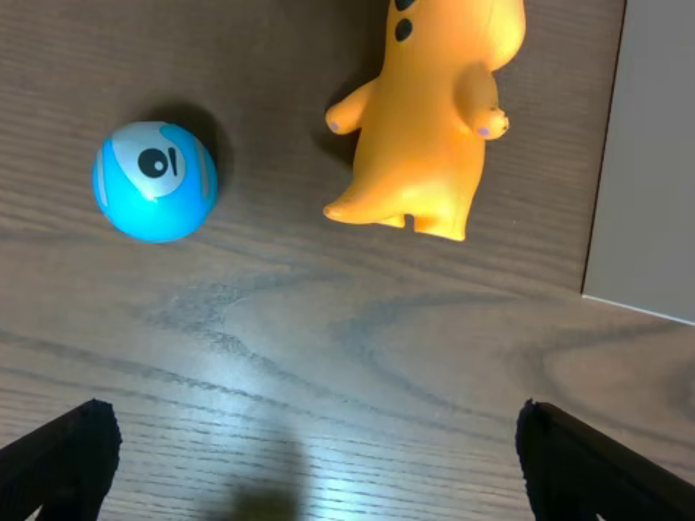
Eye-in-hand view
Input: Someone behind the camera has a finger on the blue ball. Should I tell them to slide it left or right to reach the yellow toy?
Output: right
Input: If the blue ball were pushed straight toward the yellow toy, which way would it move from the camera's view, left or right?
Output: right
